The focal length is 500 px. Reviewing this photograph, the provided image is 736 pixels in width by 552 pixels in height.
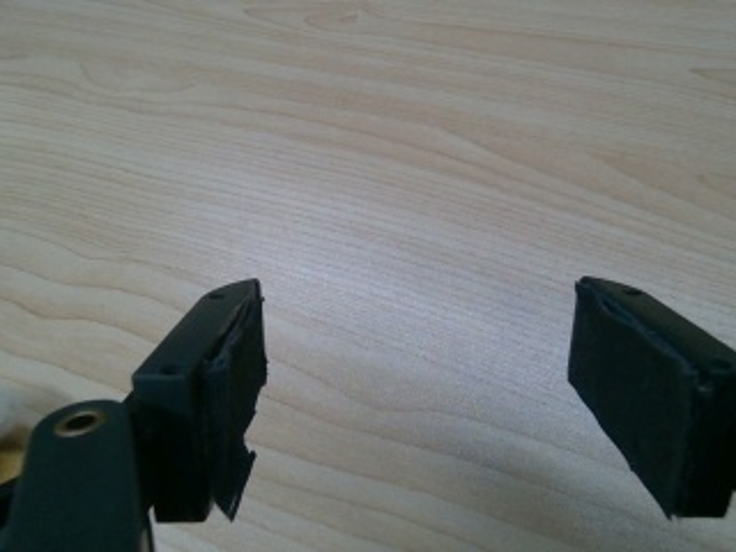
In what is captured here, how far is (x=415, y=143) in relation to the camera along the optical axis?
7.91 inches

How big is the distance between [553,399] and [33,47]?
0.332 m

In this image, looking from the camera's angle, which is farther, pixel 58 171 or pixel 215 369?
pixel 58 171

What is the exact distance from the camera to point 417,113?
0.687 ft

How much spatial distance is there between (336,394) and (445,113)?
0.407ft

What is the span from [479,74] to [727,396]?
0.184 m

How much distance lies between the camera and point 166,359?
0.228 feet

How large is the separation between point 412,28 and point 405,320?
0.154 meters

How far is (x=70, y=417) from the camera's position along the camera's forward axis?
0.218 ft

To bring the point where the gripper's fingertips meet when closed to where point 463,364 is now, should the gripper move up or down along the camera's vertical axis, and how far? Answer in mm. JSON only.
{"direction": "down", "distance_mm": 20}

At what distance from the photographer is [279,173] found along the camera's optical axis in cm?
20.4

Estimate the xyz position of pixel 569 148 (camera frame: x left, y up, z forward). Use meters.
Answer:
(-0.076, 0.048, 0.188)

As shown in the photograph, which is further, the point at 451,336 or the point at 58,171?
the point at 58,171

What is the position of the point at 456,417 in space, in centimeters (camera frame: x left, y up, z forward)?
(-2.6, -4.1, 14.3)

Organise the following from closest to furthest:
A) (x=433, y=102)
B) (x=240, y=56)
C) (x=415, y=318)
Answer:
(x=415, y=318) < (x=433, y=102) < (x=240, y=56)

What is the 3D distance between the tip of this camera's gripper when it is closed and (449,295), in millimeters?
54

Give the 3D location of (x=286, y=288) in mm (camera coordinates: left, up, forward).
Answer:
(28, -4, 175)

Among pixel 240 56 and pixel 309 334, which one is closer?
pixel 309 334

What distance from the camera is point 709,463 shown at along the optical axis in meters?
0.067

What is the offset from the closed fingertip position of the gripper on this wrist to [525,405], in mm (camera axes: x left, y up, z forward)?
(-35, -31, 30)

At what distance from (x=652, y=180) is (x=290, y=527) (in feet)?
0.537

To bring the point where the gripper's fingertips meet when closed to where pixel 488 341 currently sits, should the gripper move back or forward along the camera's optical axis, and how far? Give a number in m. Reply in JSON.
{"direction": "forward", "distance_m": 0.042}

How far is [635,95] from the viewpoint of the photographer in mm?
196

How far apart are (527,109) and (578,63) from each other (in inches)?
1.37

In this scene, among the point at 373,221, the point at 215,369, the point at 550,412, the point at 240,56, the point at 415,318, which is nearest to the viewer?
the point at 215,369

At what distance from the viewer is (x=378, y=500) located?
13.5cm

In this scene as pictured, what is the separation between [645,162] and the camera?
0.180 meters
